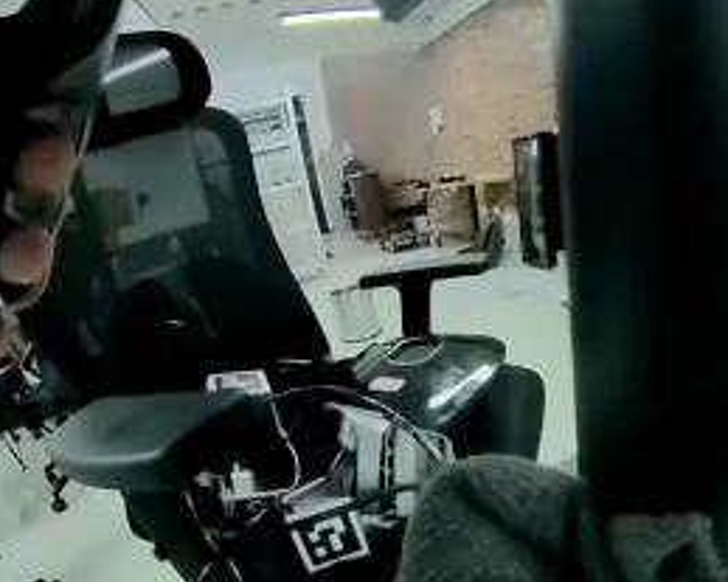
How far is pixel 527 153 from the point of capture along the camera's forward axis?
316.1 cm

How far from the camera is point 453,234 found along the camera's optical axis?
471.3cm

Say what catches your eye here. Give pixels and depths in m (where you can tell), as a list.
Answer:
- grey cloth (555,560): 0.072 m
- pole (701,111)

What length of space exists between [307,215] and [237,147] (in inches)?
159.58

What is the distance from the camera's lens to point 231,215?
805 mm

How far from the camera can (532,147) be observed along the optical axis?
3073 mm

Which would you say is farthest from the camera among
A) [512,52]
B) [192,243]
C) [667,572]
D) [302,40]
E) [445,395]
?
[302,40]

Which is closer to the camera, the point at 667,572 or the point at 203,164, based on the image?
the point at 667,572

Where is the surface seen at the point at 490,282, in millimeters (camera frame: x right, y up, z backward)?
(934, 86, -3214)

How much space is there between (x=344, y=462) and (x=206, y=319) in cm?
40.5

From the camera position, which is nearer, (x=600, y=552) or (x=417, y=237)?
(x=600, y=552)

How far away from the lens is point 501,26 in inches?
143.44

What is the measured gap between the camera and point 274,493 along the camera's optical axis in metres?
0.409

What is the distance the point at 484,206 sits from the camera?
4.350 meters

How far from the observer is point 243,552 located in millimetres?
372

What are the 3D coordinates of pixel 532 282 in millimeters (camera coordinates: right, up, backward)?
(1176, 96, -2948)

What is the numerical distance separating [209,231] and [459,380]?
496 mm

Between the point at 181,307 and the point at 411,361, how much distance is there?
36.3 centimetres
